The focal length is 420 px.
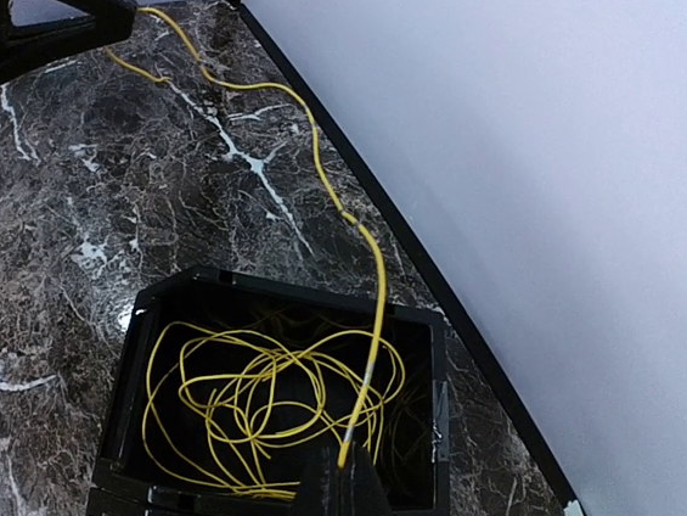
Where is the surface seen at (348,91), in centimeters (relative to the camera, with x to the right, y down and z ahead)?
(0.5, -17.4, 41.5)

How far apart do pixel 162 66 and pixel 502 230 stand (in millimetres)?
389

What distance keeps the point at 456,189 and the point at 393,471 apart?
223 millimetres

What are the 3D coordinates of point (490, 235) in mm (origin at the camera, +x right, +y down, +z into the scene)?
(117, -18, 318)

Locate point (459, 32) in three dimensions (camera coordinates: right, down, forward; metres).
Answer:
(0.089, -0.172, 0.279)

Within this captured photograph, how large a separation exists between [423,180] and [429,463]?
0.247 metres

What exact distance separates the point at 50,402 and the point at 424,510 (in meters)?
0.229

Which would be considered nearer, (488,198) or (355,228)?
(488,198)

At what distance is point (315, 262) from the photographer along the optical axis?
0.324m

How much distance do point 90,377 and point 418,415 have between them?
0.669ft

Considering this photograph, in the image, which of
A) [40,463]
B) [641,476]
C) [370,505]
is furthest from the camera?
[641,476]

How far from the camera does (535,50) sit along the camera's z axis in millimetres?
233

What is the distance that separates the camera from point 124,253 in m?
0.278

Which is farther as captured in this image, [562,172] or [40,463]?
[562,172]

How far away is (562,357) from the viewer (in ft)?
0.937

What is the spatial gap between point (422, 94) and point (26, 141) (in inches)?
14.36

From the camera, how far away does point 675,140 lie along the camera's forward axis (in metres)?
0.176

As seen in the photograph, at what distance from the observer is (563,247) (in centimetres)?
26.3

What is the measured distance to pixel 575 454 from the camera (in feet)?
0.946

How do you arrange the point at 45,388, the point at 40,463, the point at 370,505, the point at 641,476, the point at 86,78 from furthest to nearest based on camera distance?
the point at 86,78 > the point at 641,476 > the point at 45,388 > the point at 40,463 > the point at 370,505

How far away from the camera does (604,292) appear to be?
24.3cm

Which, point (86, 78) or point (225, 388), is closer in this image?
point (225, 388)

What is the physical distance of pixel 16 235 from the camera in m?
0.254
